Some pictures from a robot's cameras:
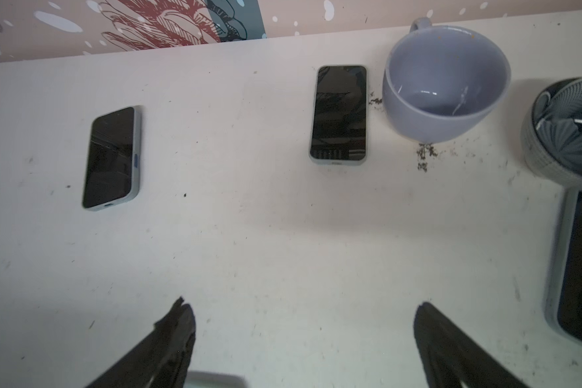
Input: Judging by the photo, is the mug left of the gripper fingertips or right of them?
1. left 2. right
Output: 2
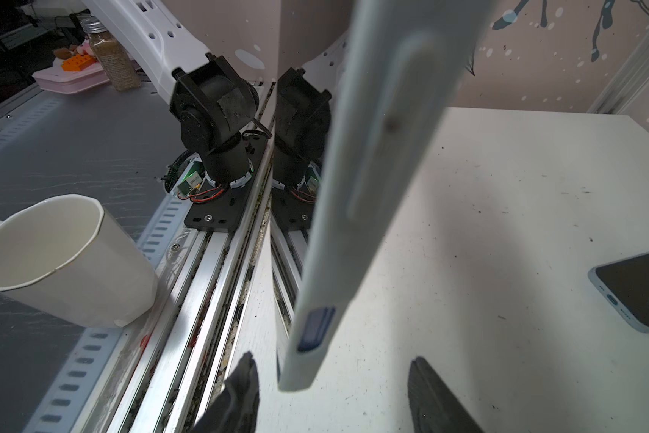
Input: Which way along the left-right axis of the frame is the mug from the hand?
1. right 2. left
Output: 2
